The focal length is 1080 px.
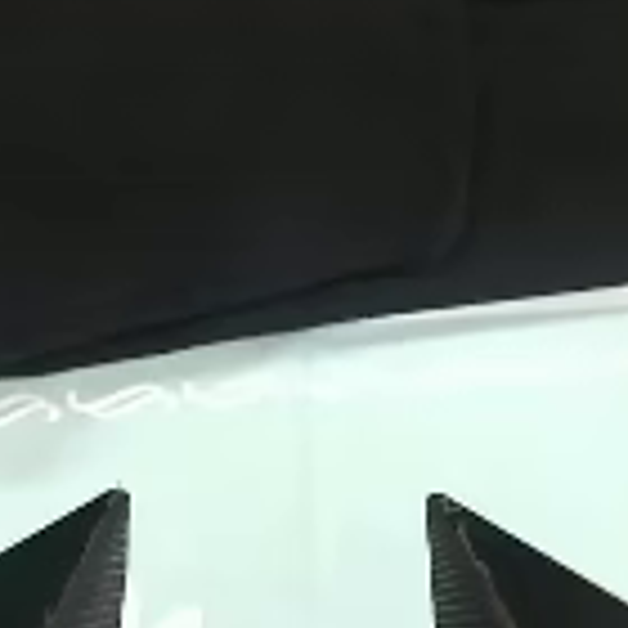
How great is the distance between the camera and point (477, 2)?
33.3cm

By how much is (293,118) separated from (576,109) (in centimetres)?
9.3

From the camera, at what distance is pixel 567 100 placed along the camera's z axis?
1.114 ft

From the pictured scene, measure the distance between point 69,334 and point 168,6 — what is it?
9.4cm

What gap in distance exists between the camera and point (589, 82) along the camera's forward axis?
0.341m

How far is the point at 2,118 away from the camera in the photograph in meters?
0.285

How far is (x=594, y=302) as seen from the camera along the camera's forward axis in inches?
14.43

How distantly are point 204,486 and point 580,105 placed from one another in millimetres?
166

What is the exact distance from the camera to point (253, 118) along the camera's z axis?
305 millimetres

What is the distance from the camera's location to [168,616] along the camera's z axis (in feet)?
1.061

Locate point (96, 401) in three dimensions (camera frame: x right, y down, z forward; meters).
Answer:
(-0.063, 0.025, 0.310)

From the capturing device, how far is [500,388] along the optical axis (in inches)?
14.02

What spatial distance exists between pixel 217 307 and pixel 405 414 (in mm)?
75

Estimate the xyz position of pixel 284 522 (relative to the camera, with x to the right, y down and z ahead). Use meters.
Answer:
(-0.009, 0.065, 0.334)

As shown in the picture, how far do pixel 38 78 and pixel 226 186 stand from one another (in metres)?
0.058

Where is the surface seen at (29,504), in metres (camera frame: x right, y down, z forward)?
(-0.082, 0.055, 0.305)

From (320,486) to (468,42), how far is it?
0.471 feet

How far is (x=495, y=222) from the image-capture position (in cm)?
33.6
